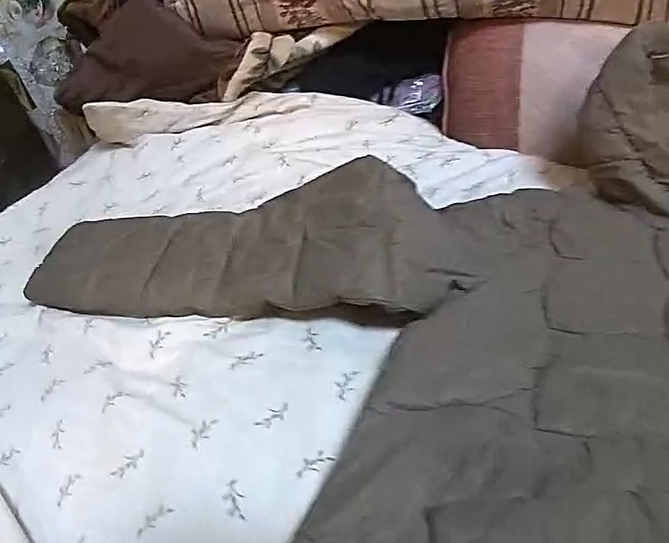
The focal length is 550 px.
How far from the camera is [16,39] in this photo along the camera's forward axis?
86.8cm

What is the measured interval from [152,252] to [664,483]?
456mm

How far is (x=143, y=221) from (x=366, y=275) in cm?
28.5

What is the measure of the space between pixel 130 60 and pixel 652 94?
68.8 cm

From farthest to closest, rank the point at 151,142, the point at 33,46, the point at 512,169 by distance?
the point at 33,46 → the point at 151,142 → the point at 512,169

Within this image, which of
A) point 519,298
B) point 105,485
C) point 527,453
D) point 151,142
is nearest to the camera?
point 527,453

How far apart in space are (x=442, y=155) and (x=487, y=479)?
1.515 ft

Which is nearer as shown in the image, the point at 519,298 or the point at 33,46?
the point at 519,298

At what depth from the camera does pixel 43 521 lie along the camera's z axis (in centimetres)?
29.1

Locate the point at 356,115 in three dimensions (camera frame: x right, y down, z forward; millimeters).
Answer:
(25, -211, 726)

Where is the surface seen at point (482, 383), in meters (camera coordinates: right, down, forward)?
(0.088, 0.066, 0.318)

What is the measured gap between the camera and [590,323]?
14.21 inches

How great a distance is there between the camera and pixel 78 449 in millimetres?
337

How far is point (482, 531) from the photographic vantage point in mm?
236

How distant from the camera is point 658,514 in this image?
0.226 metres

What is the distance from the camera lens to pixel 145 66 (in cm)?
75.2

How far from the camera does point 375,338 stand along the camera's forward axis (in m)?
0.403

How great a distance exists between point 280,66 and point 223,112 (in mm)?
101

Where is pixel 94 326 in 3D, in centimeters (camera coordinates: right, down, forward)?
(-20.9, 3.8, 45.0)

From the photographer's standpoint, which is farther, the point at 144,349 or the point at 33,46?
the point at 33,46

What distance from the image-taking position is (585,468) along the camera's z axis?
0.259 metres

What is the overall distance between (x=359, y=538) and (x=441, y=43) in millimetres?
710

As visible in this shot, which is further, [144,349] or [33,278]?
[33,278]
